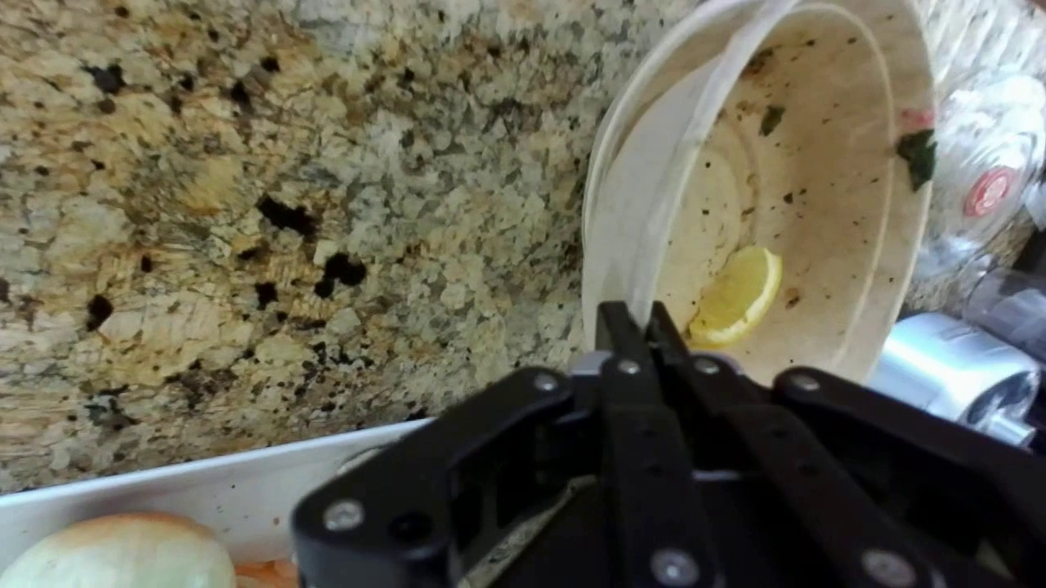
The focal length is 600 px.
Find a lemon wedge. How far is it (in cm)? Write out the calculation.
Location: (739, 295)
Edges: (711, 283), (760, 320)
Apparent size = √((760 - 711)² + (320 - 283)²) = 61 px
True size ≈ 2.8 cm
Distance from the camera = focal length × true size / apparent size = 600 × 2.8 / 61 = 27.5 cm
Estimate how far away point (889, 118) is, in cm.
25.8
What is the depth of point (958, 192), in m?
0.558
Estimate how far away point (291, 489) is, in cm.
34.7
